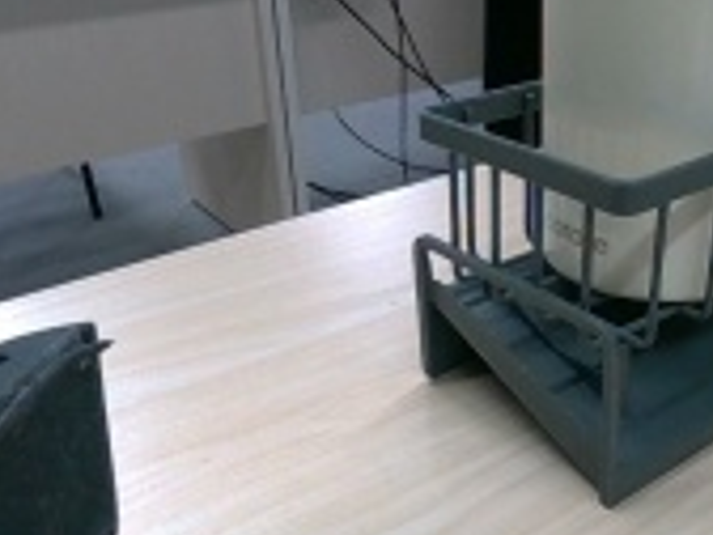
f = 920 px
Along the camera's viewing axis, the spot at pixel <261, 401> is 13.5in out.
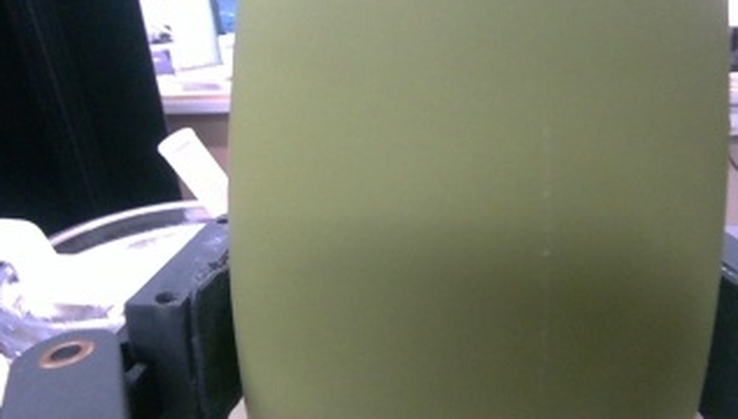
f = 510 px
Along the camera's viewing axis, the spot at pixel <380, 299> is 2.1in out.
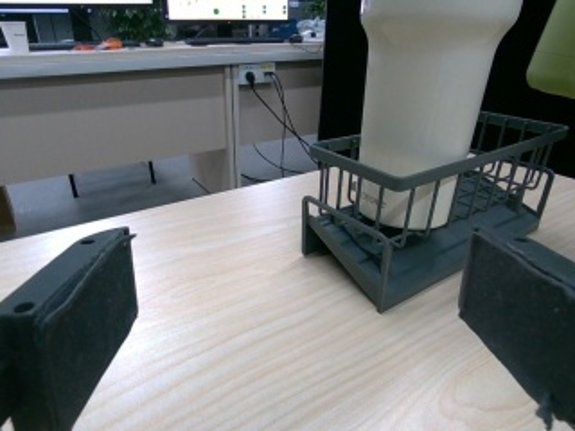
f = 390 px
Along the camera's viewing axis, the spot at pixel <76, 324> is 2.7in out.
